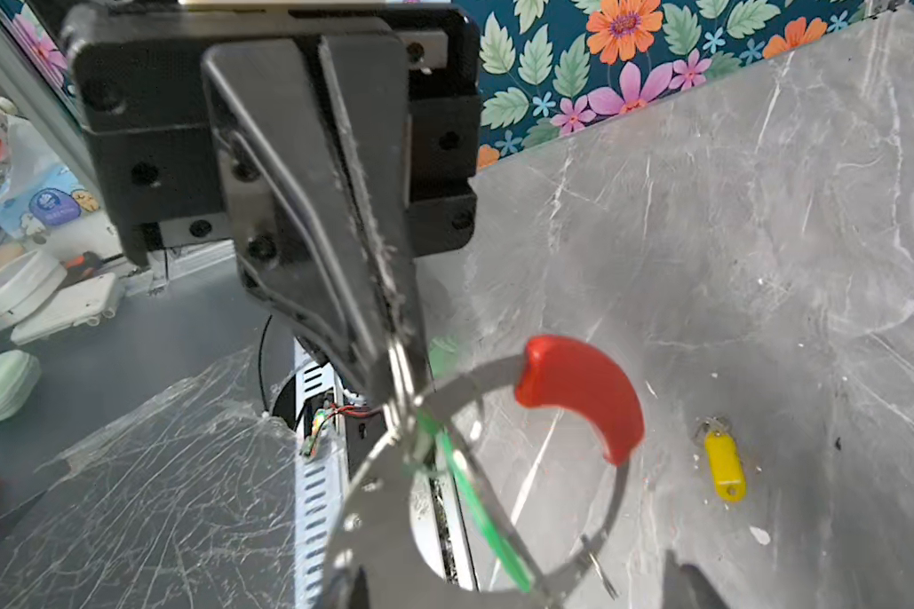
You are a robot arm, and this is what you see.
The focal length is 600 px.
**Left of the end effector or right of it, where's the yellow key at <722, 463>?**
right

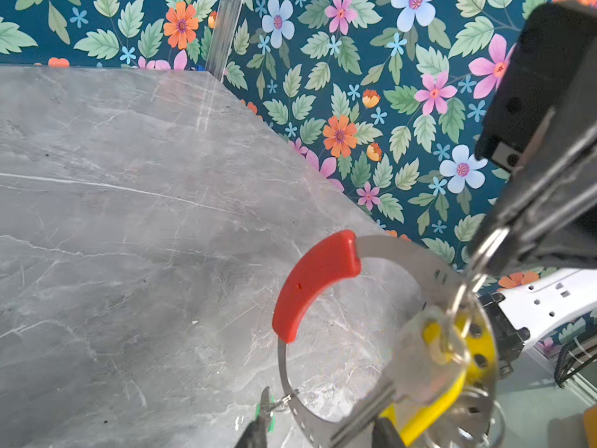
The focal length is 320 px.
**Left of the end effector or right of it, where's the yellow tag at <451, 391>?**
right

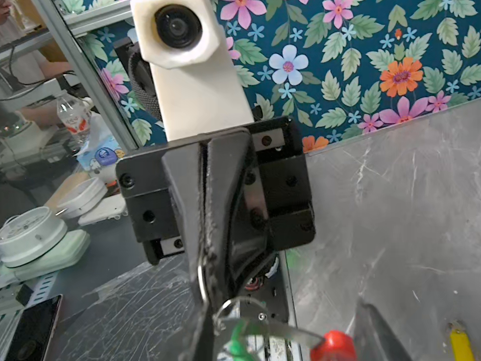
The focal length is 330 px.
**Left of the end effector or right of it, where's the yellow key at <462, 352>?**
right

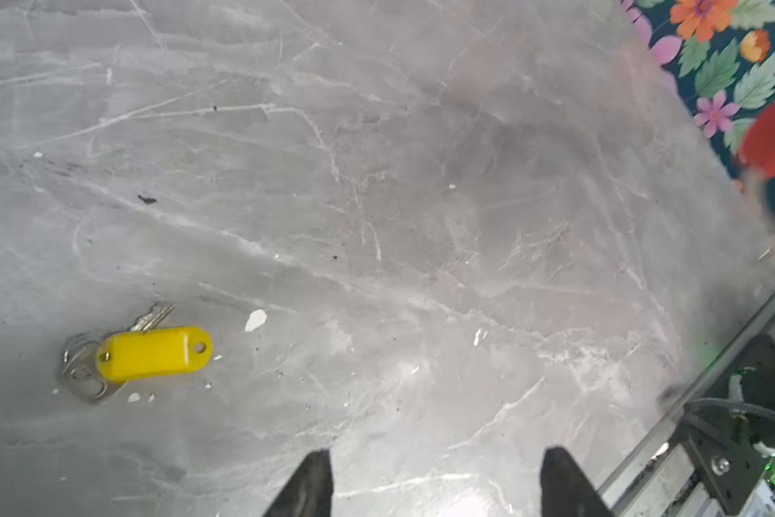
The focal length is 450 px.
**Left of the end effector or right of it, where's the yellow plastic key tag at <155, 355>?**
left

